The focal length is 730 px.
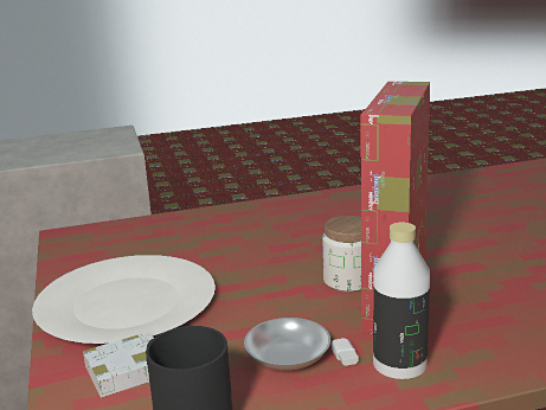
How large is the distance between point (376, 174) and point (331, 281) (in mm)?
252

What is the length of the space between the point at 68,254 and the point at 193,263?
24.7 cm

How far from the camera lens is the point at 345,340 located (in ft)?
3.078

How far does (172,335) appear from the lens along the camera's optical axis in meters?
0.806

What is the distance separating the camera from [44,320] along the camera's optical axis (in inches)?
40.31

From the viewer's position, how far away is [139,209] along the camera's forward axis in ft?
7.235

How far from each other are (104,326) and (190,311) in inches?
4.74

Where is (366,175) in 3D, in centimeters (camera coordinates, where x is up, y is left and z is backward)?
(3.6, -11.5, -89.5)

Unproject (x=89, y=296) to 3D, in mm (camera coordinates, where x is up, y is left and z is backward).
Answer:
(-139, 278, -1105)

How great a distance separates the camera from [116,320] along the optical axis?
1.035m

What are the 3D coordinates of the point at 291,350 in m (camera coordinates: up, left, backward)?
(-0.188, -0.025, -0.944)

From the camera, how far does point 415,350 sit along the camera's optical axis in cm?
86.9

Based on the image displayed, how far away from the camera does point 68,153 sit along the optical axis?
2.185 m

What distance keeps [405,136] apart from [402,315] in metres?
0.211

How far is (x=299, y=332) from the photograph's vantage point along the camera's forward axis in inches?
38.16

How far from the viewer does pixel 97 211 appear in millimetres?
2173
